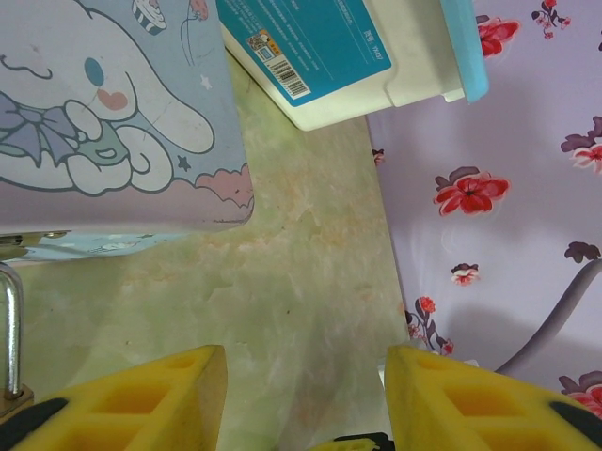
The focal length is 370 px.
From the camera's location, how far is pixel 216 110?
152 millimetres

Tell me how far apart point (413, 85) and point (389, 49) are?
0.04 metres

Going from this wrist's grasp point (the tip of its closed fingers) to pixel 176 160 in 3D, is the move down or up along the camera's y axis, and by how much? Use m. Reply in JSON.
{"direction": "up", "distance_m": 0.052}

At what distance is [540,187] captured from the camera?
1.912ft

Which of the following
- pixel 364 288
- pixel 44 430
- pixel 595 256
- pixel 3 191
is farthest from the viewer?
pixel 595 256

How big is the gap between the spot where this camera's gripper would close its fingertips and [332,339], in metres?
0.27

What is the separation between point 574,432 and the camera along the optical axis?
0.184 ft

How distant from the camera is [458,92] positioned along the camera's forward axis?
322 mm

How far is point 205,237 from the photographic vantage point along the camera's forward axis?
236mm

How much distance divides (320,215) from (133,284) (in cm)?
24.1

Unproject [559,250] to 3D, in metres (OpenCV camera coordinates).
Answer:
(0.395, 0.039, 0.560)

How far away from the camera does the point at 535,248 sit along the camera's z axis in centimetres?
57.5

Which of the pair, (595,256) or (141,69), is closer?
(141,69)

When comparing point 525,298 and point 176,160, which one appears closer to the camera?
point 176,160

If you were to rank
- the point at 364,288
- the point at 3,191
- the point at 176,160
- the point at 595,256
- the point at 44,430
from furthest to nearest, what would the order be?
the point at 595,256, the point at 364,288, the point at 176,160, the point at 3,191, the point at 44,430

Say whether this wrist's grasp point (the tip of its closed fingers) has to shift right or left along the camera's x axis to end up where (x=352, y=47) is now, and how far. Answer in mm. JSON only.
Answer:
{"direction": "right", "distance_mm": 40}

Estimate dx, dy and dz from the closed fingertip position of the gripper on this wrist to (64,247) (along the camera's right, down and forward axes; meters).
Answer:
(-0.077, -0.023, 0.023)

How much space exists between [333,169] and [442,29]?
219 millimetres

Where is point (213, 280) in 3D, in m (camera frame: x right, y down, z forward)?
(-0.055, 0.035, 0.233)

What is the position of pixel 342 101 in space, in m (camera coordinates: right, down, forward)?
(0.040, -0.118, 0.352)

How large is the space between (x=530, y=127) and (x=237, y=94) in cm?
51.9

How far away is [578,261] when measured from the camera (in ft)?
1.79

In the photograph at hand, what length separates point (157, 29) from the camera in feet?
0.43

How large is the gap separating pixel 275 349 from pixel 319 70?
23.4 centimetres

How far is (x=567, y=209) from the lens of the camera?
56.1 centimetres

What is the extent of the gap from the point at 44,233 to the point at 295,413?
0.781 ft

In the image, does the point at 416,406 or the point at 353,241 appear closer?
the point at 416,406
